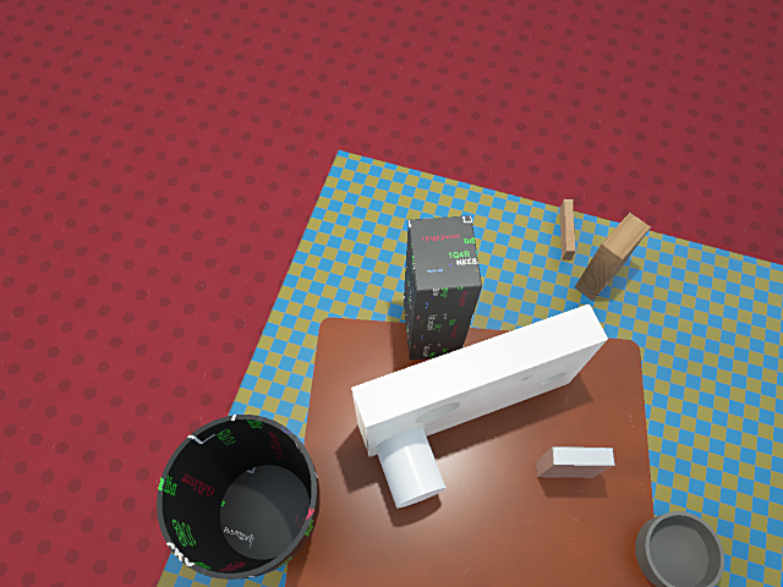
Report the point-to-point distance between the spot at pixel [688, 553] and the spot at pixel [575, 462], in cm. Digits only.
12.0
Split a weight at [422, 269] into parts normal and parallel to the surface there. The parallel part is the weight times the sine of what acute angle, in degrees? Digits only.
0
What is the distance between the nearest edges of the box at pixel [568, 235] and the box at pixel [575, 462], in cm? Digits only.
18.0
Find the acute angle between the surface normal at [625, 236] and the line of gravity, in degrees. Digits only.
0
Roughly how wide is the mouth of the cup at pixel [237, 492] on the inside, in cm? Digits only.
9.2
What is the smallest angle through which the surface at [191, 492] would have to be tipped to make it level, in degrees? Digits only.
84
